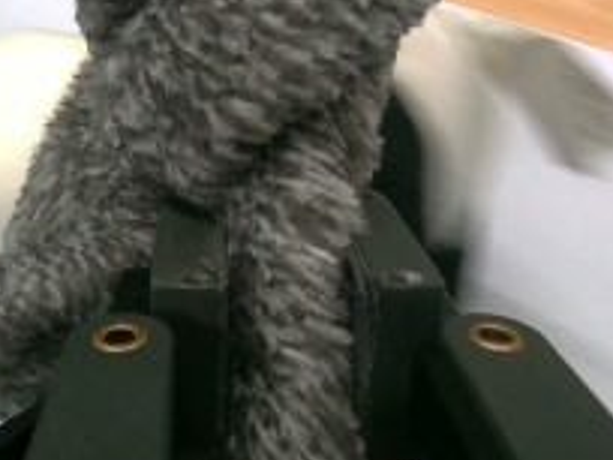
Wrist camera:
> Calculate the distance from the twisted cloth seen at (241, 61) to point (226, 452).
About 4.7cm.
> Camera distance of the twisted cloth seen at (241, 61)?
About 7.9cm.
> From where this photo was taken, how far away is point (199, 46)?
About 7.9cm.
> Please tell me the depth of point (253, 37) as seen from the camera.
About 7.8cm.
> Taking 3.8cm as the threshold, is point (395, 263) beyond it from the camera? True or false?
True.
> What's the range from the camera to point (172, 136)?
About 8.4cm.
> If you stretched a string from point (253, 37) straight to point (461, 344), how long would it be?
About 4.2cm.
